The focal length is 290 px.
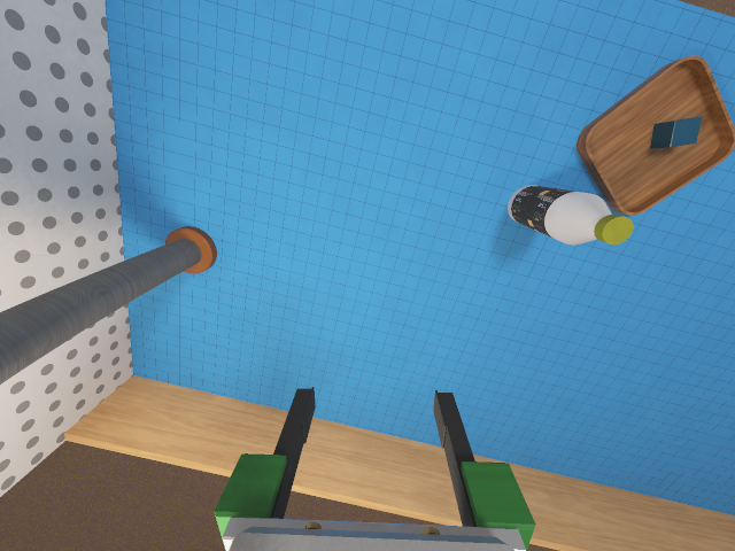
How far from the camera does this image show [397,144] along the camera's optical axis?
469 mm

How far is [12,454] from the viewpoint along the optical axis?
45.3cm

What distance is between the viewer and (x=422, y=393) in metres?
0.654

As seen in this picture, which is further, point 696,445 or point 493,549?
point 696,445

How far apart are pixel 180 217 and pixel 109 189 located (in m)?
0.118

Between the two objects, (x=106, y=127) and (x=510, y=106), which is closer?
(x=510, y=106)

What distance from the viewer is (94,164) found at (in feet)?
1.532

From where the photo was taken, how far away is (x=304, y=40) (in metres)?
0.425

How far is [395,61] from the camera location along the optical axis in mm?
428

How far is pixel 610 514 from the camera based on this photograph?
25.94 inches

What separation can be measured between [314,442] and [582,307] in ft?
2.065

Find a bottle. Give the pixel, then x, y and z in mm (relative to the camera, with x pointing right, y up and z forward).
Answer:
[567,215], at (242, 73, 344)

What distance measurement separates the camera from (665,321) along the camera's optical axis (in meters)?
0.556

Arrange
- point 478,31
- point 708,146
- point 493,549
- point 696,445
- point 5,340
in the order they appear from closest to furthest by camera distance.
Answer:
point 493,549
point 5,340
point 478,31
point 708,146
point 696,445

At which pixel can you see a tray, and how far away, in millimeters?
[631,130], 440 millimeters

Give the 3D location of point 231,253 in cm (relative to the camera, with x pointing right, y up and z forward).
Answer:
(-26.5, 4.4, 55.5)

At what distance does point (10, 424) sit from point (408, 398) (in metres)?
0.684

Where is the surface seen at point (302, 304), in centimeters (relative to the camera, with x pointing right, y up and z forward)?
(-13.4, -6.0, 58.8)

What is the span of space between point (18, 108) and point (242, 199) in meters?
0.273

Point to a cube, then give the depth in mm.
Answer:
(675, 132), 408 mm
